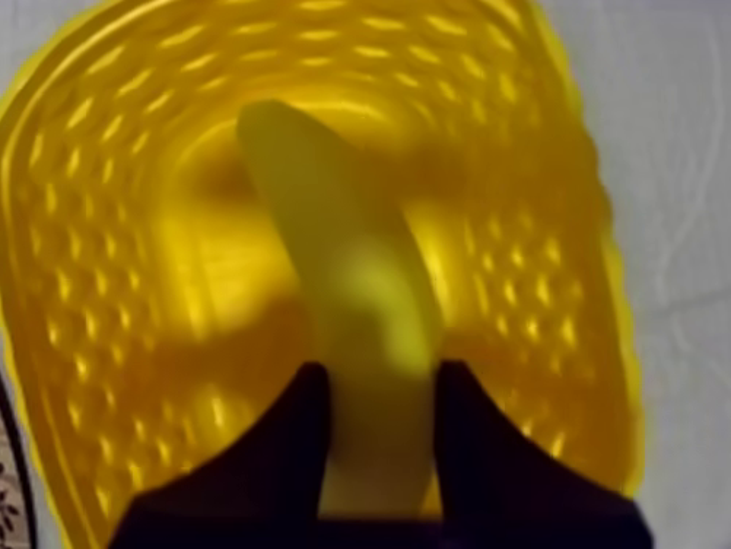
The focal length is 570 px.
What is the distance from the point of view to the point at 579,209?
16.3cm

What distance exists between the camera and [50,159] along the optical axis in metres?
0.167

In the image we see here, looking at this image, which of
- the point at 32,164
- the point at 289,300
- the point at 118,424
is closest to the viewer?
the point at 32,164

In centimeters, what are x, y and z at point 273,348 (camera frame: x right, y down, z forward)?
(-4.1, 3.2, 24.8)

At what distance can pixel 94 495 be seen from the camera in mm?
159

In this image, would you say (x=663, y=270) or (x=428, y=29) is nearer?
(x=428, y=29)

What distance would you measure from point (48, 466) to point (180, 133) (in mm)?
150

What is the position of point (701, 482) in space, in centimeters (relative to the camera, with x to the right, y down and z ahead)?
(18.8, 11.8, 26.4)

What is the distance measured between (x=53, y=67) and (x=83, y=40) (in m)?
0.013

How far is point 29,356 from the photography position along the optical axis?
5.76 inches

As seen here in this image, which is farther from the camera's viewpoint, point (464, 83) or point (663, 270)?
point (663, 270)

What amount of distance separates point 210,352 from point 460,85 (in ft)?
0.508

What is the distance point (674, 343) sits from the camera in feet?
0.863

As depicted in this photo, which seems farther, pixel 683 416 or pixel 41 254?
pixel 683 416

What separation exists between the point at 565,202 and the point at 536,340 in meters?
0.060

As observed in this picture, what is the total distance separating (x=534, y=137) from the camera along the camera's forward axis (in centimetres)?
18.2

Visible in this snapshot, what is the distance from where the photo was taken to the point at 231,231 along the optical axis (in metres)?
0.247

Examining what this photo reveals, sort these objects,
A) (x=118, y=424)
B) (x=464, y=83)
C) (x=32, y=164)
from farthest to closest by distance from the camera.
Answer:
(x=464, y=83), (x=118, y=424), (x=32, y=164)

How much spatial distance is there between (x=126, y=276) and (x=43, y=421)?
0.080 meters

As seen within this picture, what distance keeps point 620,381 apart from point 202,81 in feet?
0.623

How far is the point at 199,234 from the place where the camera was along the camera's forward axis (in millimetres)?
246

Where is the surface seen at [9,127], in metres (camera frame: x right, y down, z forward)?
(-0.108, -0.044, 0.142)

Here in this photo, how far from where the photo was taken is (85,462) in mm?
160
